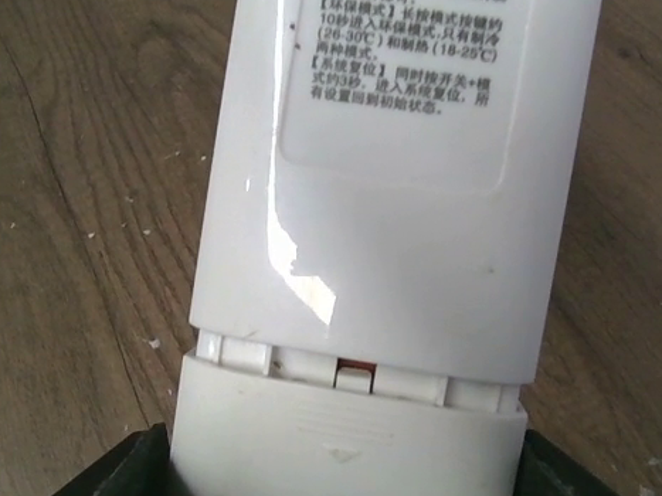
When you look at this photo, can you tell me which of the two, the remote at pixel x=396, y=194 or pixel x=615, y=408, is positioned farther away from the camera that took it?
pixel x=615, y=408
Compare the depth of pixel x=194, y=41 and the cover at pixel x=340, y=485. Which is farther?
pixel x=194, y=41
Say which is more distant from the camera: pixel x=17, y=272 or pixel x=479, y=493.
pixel x=17, y=272
